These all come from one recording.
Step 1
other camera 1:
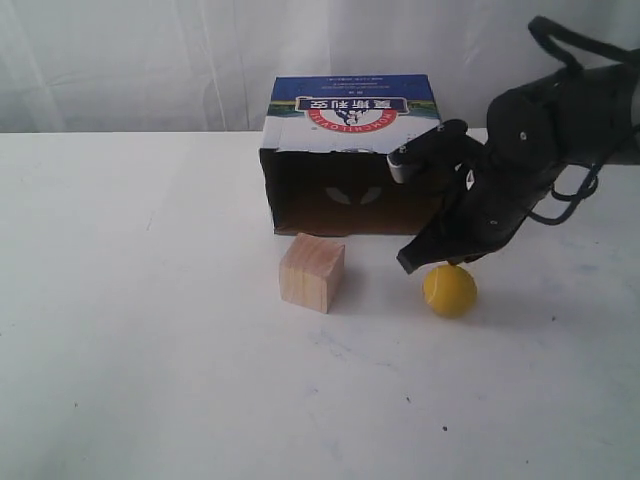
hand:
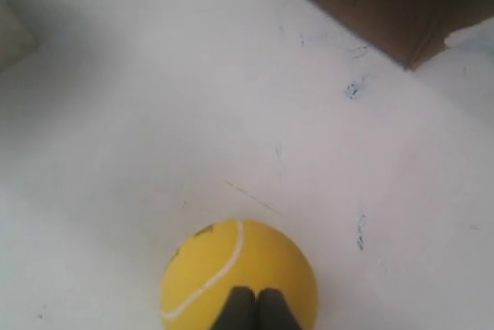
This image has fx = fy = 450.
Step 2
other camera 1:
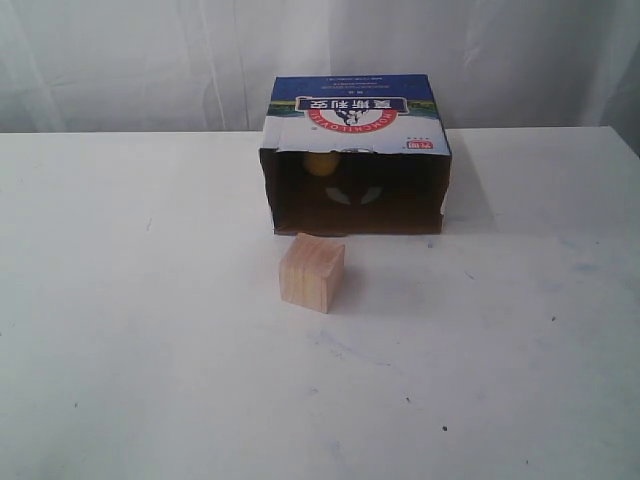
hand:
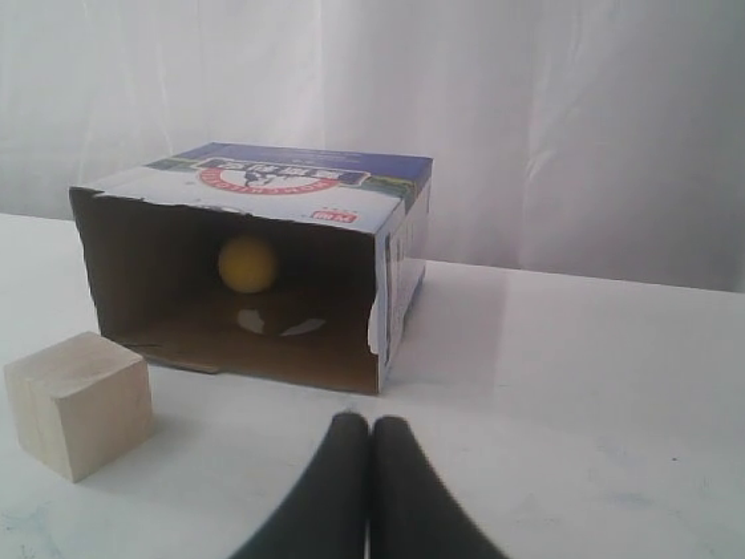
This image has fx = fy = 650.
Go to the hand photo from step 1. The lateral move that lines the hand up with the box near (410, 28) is 71 mm right.
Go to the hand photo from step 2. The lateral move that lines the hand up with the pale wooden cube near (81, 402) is 170 mm left.
